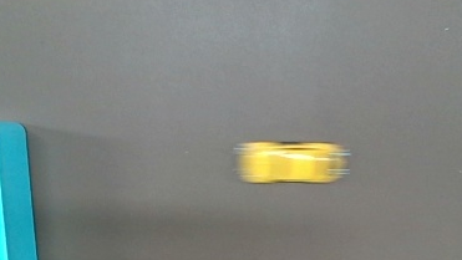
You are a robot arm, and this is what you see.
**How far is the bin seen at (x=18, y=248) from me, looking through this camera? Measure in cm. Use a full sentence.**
In camera coordinates, the bin seen at (x=18, y=248) has a depth of 51.5 centimetres.

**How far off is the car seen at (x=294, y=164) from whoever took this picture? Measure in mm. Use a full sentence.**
The depth of the car seen at (x=294, y=164) is 561 millimetres.

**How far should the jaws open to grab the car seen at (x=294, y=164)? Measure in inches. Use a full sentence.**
The span of the car seen at (x=294, y=164) from edge to edge is 1.8 inches.

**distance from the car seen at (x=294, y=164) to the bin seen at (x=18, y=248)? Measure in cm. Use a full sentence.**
Measured in 3D, the distance from the car seen at (x=294, y=164) to the bin seen at (x=18, y=248) is 32.0 centimetres.

